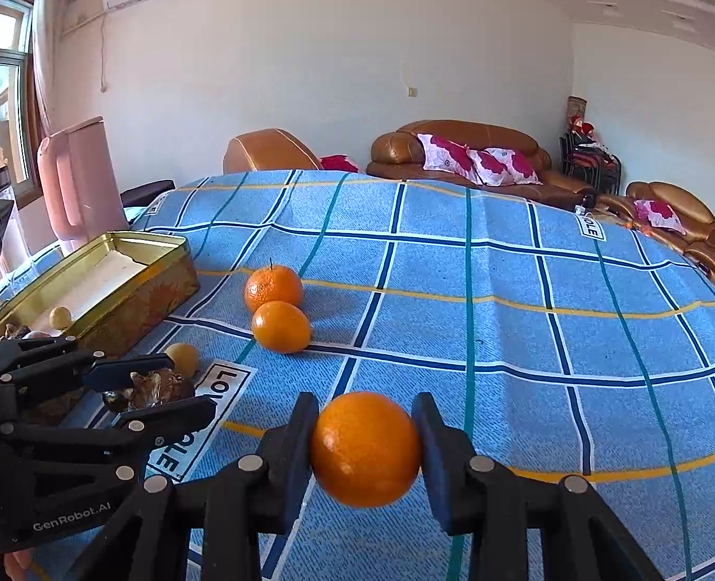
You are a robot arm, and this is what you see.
Is the spot at x=351, y=149 or the spot at x=152, y=154 the nearer one?
(a) the spot at x=152, y=154
(b) the spot at x=351, y=149
(a) the spot at x=152, y=154
Is the spot at x=518, y=401 or the spot at x=256, y=492 the nearer one?
(a) the spot at x=518, y=401
(b) the spot at x=256, y=492
(b) the spot at x=256, y=492
Is the spot at x=332, y=343 or the spot at x=228, y=496 the nearer one?
(a) the spot at x=332, y=343
(b) the spot at x=228, y=496
(b) the spot at x=228, y=496
How far away does the spot at x=471, y=80 sit from the point where this was shot?
(a) 2549 mm
(b) 1251 mm
(a) 2549 mm
distance from the spot at x=518, y=401 to the spot at x=152, y=154?
(a) 4990 mm
(b) 2663 mm
(b) 2663 mm
